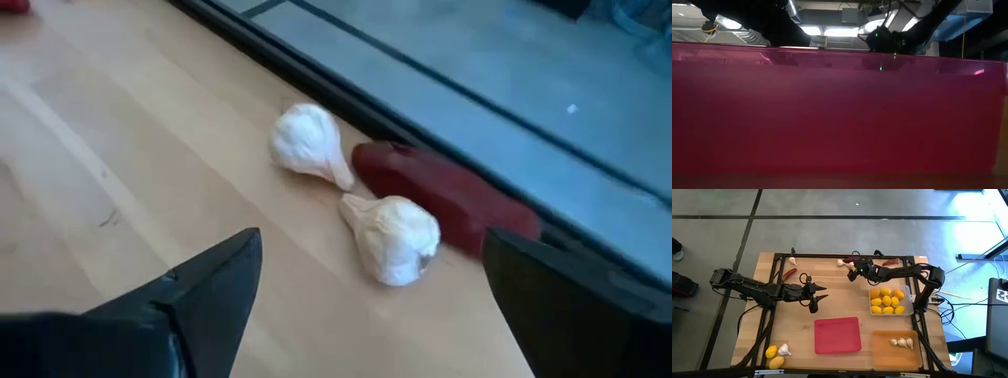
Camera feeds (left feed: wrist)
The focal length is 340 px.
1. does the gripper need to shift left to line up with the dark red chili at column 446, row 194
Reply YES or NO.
NO.
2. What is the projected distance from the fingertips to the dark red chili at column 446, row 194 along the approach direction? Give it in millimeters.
90mm.
